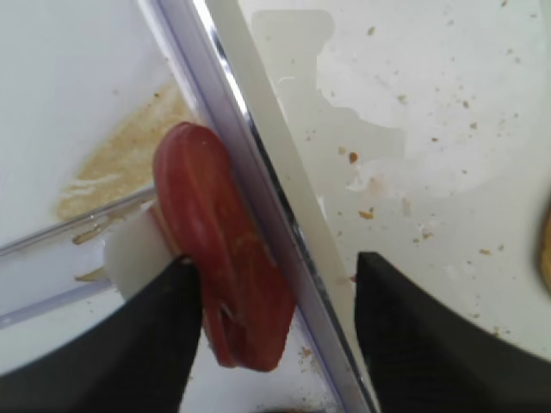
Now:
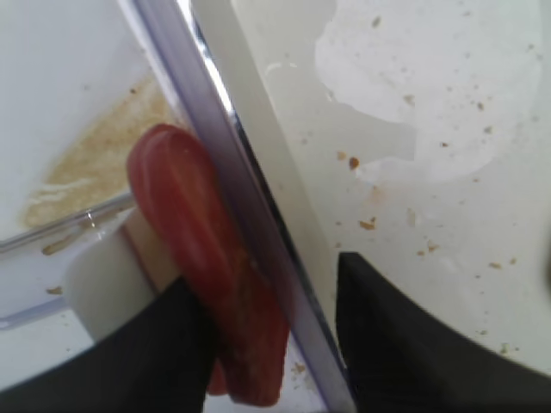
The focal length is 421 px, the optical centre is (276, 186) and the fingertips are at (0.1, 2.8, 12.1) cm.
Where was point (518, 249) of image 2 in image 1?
[505, 237]
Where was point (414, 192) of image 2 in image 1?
[408, 183]
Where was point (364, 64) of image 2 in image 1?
[361, 68]
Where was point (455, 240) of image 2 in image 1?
[447, 228]
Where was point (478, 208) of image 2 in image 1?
[467, 198]
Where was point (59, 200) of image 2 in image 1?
[89, 194]
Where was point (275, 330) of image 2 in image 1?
[278, 306]
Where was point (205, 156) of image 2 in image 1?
[222, 147]
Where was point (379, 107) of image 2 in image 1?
[374, 107]
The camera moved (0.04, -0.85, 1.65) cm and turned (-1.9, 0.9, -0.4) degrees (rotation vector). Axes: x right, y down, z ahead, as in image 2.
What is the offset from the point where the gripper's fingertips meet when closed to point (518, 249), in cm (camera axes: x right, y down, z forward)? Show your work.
Same point in image 1: (505, 237)
Lens distortion: small
With the camera's turn undone = (505, 237) rotated by (1.9, -0.9, 0.4) degrees = (495, 224)
Shift in y = 224 - 249 = -25 px
Pixels from centre = 224 - 186 = 38 px
Depth = (focal length * move down - pixels from centre * move ahead) / shift = (421 * (-0.85) - 38 * 1.65) / (-25) = (-357.85 - 62.7) / (-25) = -420.55 / (-25) = 16.8 cm
Right of the camera = (x - centre x) * depth / focal length = (518 - 276) * 16.8 / 421 = 9.7 cm
Down from the camera = (y - centre y) * depth / focal length = (249 - 186) * 16.8 / 421 = 2.5 cm
From the fingertips = (right, down, depth) - fingertips = (9.7, 2.5, 16.8) - (0.1, 2.8, 12.1) = (9.6, -0.3, 4.7) cm
If I closed now, would that point be between the fingertips? no
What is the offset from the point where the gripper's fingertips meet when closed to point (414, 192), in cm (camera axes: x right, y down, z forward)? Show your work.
Same point in image 1: (408, 183)
Lens distortion: small
With the camera's turn undone = (408, 183) rotated by (1.9, -0.9, 0.4) degrees = (401, 170)
Shift in y = 170 - 192 = -22 px
Pixels from centre = 170 - 186 = -16 px
Depth = (focal length * move down - pixels from centre * move ahead) / shift = (421 * (-0.85) - (-16) * 1.65) / (-22) = (-357.85 - (-26.4)) / (-22) = -331.45 / (-22) = 15.1 cm
Right of the camera = (x - centre x) * depth / focal length = (414 - 276) * 15.1 / 421 = 4.9 cm
Down from the camera = (y - centre y) * depth / focal length = (192 - 186) * 15.1 / 421 = 0.2 cm
From the fingertips = (right, down, depth) - fingertips = (4.9, 0.2, 15.1) - (0.1, 2.8, 12.1) = (4.8, -2.6, 3.0) cm
If I closed now, would that point be between the fingertips? no
